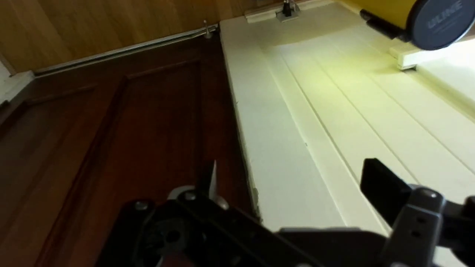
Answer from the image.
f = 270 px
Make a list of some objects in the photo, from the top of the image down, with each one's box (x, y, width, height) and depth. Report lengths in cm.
1. yellow Uline tape measure: [348, 0, 127, 50]; 25.9 cm
2. dark brown wooden door: [0, 36, 252, 231]; 71.3 cm

